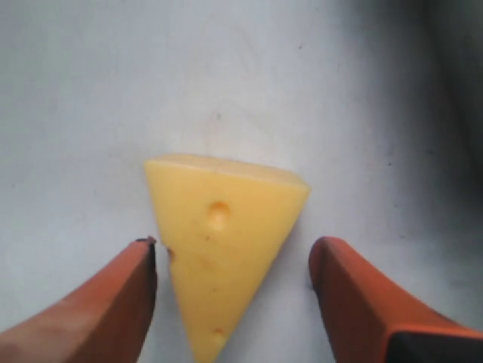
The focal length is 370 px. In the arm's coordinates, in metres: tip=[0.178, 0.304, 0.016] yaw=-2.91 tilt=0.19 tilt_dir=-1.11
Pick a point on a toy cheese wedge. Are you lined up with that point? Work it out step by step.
Toy cheese wedge: at (223, 242)
Going straight down, the gripper lands at: (238, 264)
Offset right in the picture ≈ -0.005 m
Offset up in the picture ≈ 0.010 m
Picture right, in the arm's axes = (cos(yaw), sin(yaw)) = (cos(-2.91), sin(-2.91)) = (-0.973, -0.230)
Picture up, in the arm's axes = (-sin(yaw), cos(yaw)) = (0.230, -0.973)
Move = offset right * picture right + offset up * picture up = -0.005 * (-0.973, -0.230) + 0.010 * (0.230, -0.973) = (0.007, -0.009) m
Goal = tip + move = (0.178, 0.304) + (0.007, -0.009) = (0.185, 0.295) m
Length of the move = sqrt(0.007^2 + (-0.009)^2) = 0.011 m
Lined up (within 0.02 m)? 0.011 < 0.02, so yes
